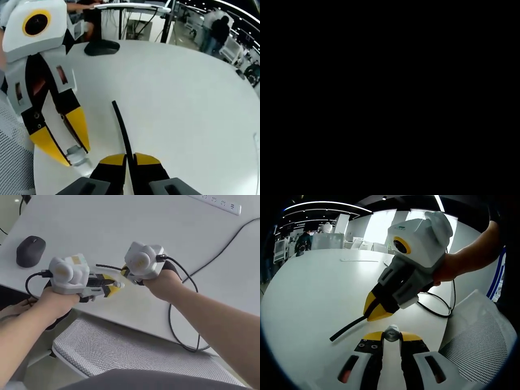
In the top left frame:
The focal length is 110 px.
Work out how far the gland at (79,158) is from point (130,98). Straight line: 5 in.
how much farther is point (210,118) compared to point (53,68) 3 in, approximately.
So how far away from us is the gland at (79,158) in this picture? It's roughly 3 in from the lens.
